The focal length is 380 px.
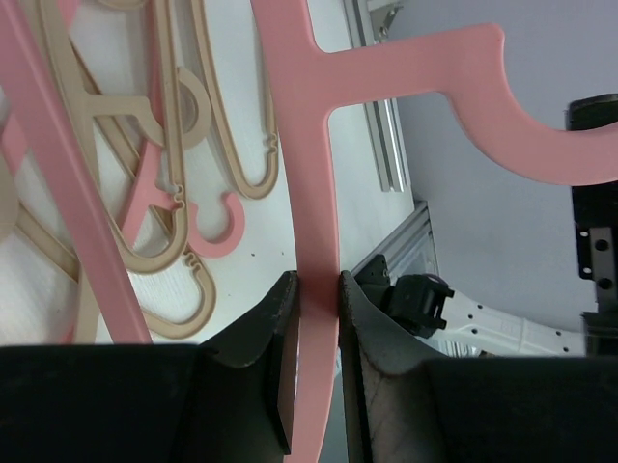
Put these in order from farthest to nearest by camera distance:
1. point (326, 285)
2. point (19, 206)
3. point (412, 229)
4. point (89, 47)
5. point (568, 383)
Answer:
point (412, 229) → point (89, 47) → point (19, 206) → point (326, 285) → point (568, 383)

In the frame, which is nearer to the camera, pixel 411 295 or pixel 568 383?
pixel 568 383

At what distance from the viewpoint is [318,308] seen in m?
0.141

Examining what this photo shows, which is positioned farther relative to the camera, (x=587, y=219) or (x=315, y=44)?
(x=587, y=219)

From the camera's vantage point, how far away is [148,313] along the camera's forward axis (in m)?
0.356

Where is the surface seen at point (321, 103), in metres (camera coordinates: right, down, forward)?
(0.002, -0.039, 0.114)

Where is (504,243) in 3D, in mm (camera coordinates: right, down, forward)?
(388, 23, 764)

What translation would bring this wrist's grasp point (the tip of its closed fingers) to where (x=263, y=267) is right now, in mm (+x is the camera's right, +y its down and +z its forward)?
(-64, 25, 322)

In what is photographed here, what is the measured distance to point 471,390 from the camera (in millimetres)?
32

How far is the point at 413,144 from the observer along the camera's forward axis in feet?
2.517

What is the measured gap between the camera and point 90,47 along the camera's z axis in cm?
30.8

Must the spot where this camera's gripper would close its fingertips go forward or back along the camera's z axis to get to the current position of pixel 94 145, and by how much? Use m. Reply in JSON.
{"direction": "forward", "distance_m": 0.149}

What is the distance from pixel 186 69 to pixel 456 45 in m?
0.316

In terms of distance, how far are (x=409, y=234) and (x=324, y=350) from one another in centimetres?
65.5

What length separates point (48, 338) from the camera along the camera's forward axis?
296 mm

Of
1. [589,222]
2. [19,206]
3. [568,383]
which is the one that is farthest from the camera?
[19,206]

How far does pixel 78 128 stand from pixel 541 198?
71.0 centimetres

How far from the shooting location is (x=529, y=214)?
706 mm

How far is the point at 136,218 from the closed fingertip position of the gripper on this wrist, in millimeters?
244

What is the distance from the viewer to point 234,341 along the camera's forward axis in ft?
0.263

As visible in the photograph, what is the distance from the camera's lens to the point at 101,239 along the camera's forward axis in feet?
0.509

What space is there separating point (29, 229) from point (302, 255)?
257 millimetres

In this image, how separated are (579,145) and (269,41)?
9.5 cm

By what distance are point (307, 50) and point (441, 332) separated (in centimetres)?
47.1

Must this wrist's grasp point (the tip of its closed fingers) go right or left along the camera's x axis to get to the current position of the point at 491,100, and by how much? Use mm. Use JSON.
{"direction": "right", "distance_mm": 49}

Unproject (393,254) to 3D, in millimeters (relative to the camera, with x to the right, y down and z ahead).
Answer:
(153, 42, 726)

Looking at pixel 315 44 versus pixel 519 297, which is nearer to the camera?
pixel 315 44
